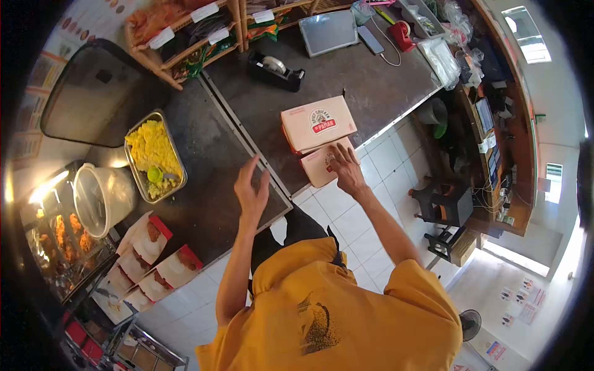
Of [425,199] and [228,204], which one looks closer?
[228,204]

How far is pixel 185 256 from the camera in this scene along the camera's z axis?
0.573 m

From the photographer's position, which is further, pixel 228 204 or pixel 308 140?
pixel 228 204

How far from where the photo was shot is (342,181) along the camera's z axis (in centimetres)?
56.8

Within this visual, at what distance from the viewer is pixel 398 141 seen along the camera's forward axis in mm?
1657

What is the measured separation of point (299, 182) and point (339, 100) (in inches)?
12.32

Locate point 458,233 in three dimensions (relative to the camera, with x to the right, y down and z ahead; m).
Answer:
(1.708, 0.542, 1.510)

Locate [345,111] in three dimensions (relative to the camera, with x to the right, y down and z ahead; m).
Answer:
(0.118, -0.198, 0.484)

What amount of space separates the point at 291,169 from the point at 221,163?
241 mm

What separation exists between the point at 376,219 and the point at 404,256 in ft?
0.431

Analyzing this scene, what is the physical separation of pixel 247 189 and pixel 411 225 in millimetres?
2065

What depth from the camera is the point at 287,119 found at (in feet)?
1.507

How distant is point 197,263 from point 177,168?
1.204 ft

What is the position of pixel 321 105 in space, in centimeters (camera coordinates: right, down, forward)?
(4.9, -20.8, 47.0)

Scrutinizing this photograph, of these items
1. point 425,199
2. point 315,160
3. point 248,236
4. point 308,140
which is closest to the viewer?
point 248,236

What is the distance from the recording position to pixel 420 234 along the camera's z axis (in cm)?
192.5

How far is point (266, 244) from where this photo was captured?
3.490ft

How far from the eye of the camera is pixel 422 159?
163.6 centimetres

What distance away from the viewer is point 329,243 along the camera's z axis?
57.4 cm

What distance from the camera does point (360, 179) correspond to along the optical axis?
53.8 centimetres

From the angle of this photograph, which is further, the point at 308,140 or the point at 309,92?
the point at 309,92

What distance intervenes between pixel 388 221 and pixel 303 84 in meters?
0.537

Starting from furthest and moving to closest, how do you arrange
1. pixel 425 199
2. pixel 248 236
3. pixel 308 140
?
pixel 425 199
pixel 308 140
pixel 248 236
